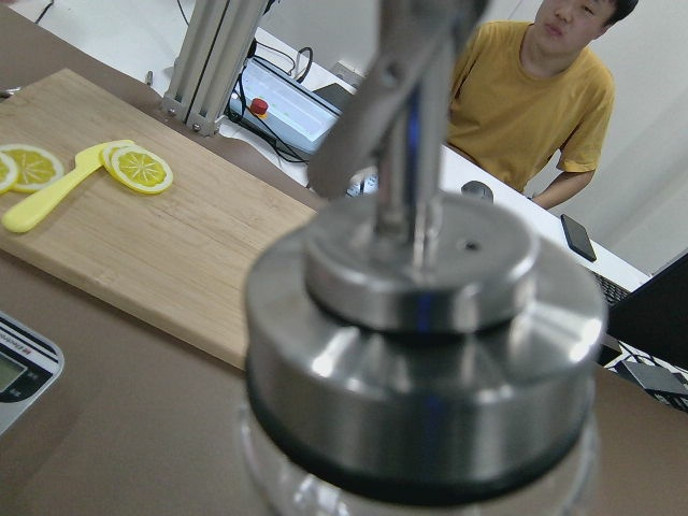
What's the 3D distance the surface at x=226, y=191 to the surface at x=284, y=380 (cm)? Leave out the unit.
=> 41.4
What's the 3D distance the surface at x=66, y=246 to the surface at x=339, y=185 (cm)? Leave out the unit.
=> 33.0
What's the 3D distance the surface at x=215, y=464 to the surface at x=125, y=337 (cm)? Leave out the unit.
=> 12.0
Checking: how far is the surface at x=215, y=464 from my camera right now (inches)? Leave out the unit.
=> 13.8
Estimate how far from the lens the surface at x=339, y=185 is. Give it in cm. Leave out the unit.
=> 14.4
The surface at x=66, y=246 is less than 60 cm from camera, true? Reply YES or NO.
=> YES.
